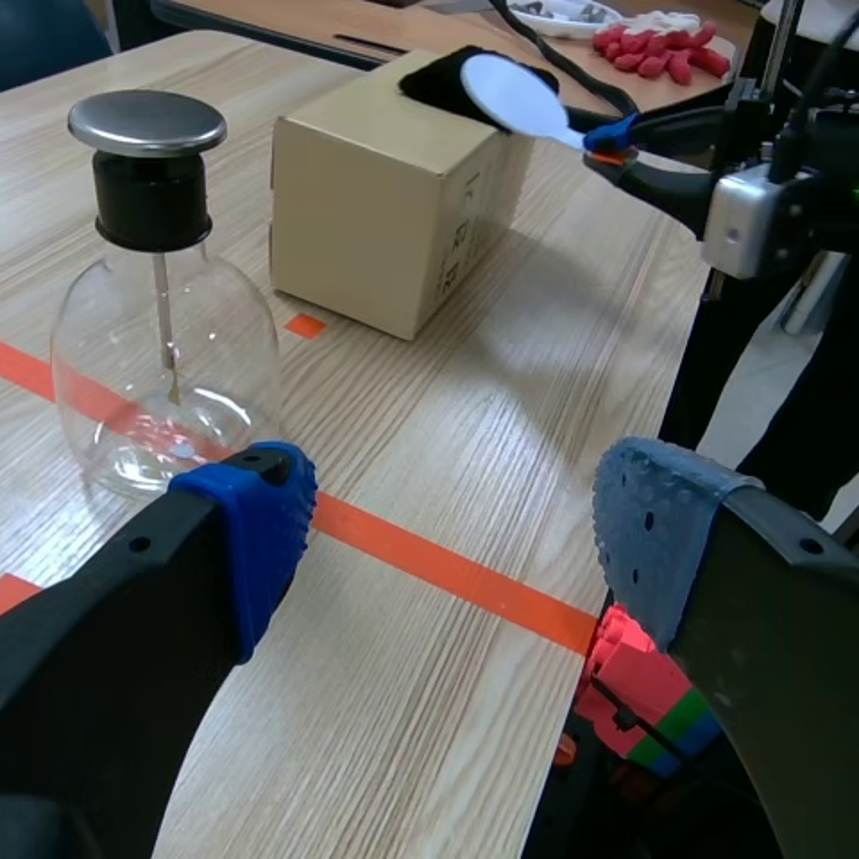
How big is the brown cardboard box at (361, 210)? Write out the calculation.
Real span ≈ 13.5 cm
Endpoints: (290, 292), (447, 113)
Span in pixels = sqrt((447 - 290)^2 + (292 - 113)^2) = 238 px
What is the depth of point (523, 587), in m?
0.301
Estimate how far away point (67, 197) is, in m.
0.487
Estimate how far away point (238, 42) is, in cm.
75.8
